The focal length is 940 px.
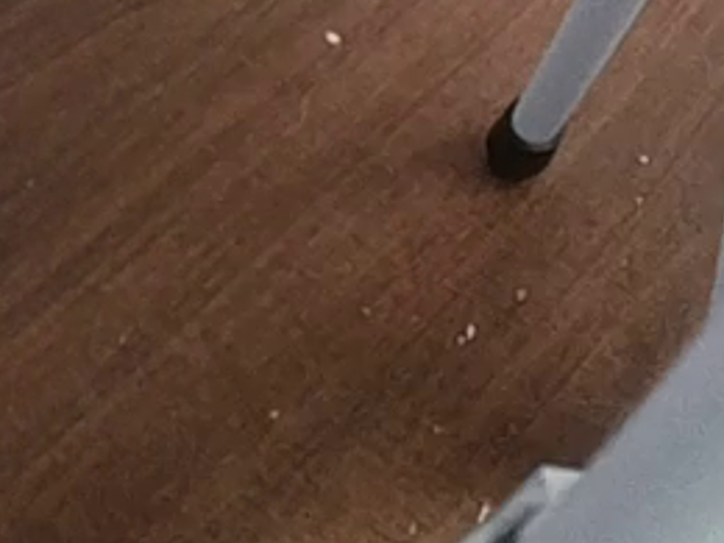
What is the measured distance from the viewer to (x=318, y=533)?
0.21 meters

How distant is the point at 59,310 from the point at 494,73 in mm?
153

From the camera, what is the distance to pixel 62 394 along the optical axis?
227 millimetres

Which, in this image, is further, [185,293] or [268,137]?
[268,137]

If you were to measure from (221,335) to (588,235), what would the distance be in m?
0.11

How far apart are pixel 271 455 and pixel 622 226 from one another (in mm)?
119

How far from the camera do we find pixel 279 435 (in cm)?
22.5

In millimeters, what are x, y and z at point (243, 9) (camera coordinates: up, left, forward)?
(88, 39, 304)

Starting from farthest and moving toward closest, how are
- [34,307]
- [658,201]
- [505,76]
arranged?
[505,76]
[658,201]
[34,307]

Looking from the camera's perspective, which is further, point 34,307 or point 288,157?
point 288,157

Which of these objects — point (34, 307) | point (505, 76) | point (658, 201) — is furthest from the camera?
point (505, 76)

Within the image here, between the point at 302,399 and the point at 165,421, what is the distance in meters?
0.03

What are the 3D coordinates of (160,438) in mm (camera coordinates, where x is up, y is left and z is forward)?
(-41, 48, 222)

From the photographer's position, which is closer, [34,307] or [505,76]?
[34,307]

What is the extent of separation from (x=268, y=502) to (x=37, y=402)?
0.06m

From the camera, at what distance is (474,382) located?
236 mm

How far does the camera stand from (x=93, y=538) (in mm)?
207

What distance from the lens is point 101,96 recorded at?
0.28m

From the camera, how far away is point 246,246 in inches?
10.00

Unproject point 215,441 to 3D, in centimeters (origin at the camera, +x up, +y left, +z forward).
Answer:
(-4.1, 3.5, 22.3)

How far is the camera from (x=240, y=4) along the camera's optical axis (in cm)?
30.6

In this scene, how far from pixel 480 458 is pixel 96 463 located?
9.2 centimetres

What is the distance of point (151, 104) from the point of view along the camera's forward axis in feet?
0.92
